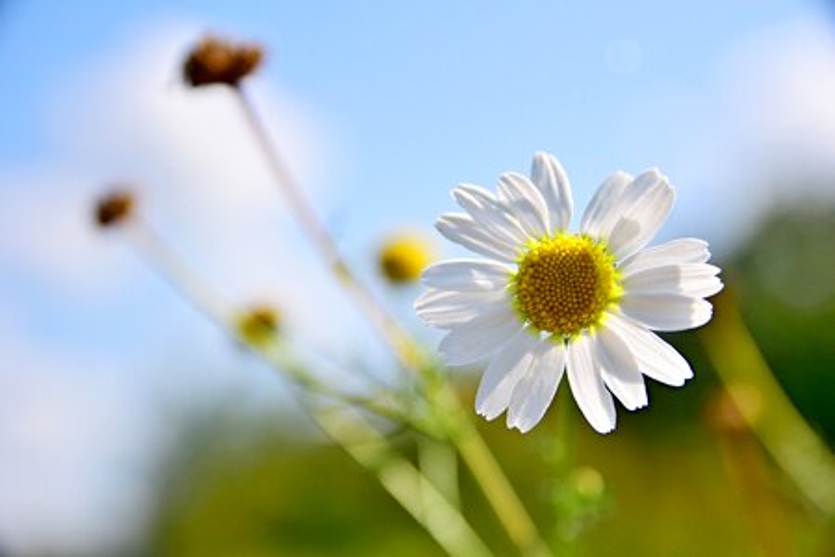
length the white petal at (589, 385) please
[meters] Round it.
0.01 meters
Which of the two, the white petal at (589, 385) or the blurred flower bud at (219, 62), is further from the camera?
The blurred flower bud
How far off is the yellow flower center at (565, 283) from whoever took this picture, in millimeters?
235 millimeters
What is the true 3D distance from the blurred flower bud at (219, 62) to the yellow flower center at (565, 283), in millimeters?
92 millimeters
